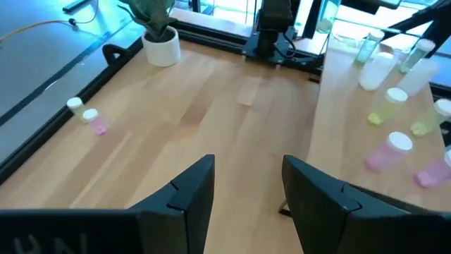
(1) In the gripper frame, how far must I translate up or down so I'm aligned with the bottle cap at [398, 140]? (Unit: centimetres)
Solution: You'd move 5.2 centimetres down.
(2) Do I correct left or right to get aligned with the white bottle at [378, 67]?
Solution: Right, no doubt.
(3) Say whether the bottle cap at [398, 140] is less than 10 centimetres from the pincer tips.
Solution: no
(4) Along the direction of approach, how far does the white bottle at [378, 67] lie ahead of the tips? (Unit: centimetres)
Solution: 30.3 centimetres more.
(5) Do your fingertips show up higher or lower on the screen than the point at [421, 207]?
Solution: The fingertips are higher in the picture.
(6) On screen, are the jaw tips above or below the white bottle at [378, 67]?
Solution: The jaw tips appear below the white bottle at [378, 67] in the picture.
